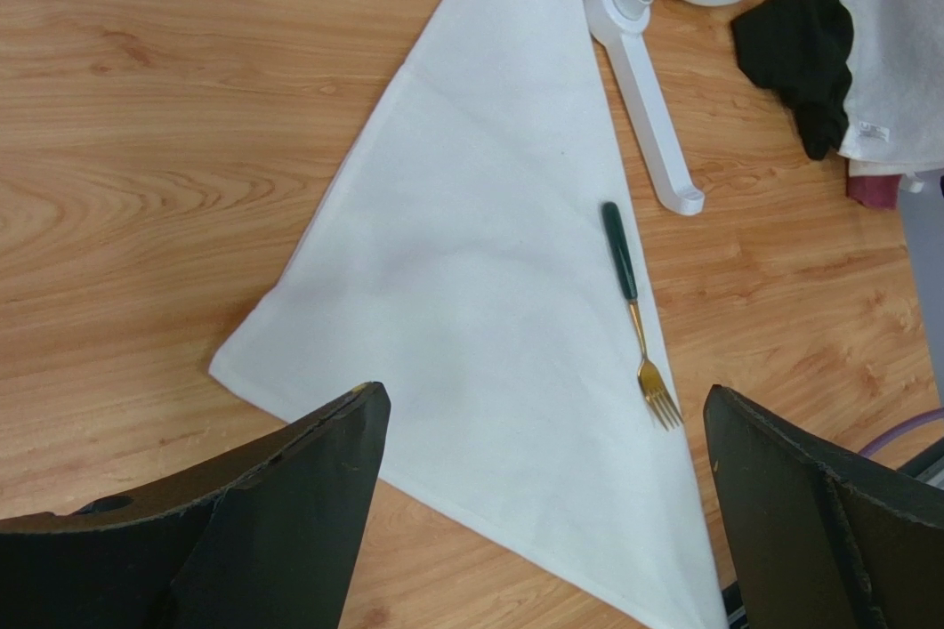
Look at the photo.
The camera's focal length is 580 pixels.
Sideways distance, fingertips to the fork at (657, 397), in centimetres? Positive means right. +9.1
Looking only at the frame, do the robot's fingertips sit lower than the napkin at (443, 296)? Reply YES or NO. YES
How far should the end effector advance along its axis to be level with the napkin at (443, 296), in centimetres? 18.6
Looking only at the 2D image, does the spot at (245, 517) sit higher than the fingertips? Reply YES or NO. NO
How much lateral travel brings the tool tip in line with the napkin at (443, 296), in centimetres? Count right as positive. -7.2
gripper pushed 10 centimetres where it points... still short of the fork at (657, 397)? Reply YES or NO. YES
